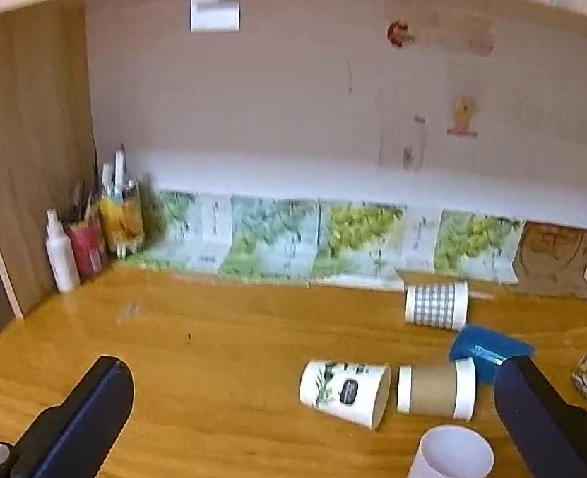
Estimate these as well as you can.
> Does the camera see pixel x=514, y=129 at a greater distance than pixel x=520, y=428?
yes
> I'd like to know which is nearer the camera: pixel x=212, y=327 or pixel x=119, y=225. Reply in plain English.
It looks like pixel x=212, y=327 is nearer.
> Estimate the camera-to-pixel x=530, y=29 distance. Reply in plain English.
Around 53.4 centimetres.
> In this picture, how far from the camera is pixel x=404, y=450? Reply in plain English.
40.8 centimetres or so.
